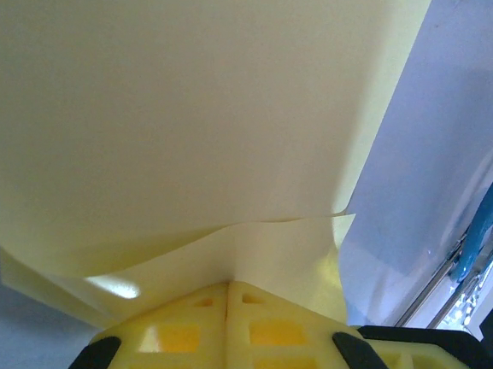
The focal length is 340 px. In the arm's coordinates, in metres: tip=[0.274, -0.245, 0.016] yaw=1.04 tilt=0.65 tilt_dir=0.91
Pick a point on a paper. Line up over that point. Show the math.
Paper: pixel (149, 111)
Where the gripper would land: (225, 299)
Gap right in the picture ≈ -0.015 m
Gap up in the picture ≈ 0.057 m
Picture right, in the arm's axes = (cos(yaw), sin(yaw)) = (cos(1.04), sin(1.04)) = (0.506, 0.862)
Picture up, in the arm's axes = (-sin(yaw), cos(yaw)) = (-0.862, 0.506)
Move = gap right × picture right + gap up × picture up = -0.015 × (0.506, 0.862) + 0.057 × (-0.862, 0.506) = (-0.057, 0.016) m
Target = tip + move = (0.274, -0.245) + (-0.057, 0.016) = (0.217, -0.229) m
Length of the move = √((-0.057)² + 0.016²) = 0.059 m
Lined up before moving (within 0.02 m)? 0.059 ≥ 0.02, so no
